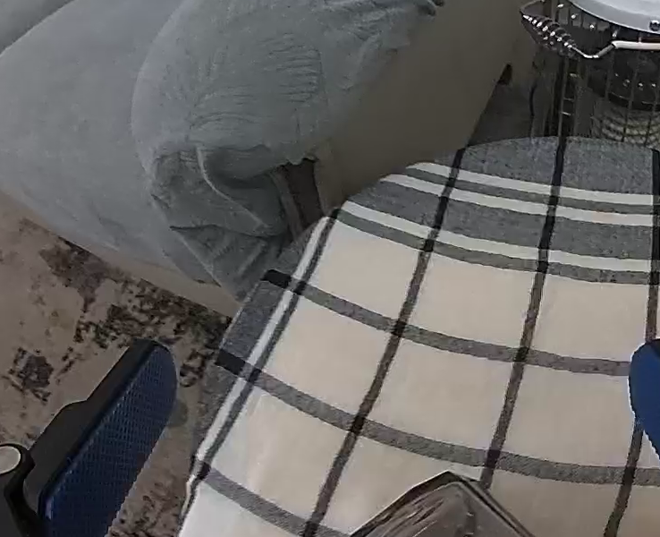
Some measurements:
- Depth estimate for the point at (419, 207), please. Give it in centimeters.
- 30.6 centimeters.
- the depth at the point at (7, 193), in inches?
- 27.4 inches.
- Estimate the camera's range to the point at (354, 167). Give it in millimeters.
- 360 millimeters.
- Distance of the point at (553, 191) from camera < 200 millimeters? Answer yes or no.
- No.
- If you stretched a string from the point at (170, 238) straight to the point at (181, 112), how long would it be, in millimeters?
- 223 millimeters.
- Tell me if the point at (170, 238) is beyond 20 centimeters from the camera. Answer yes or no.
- Yes.
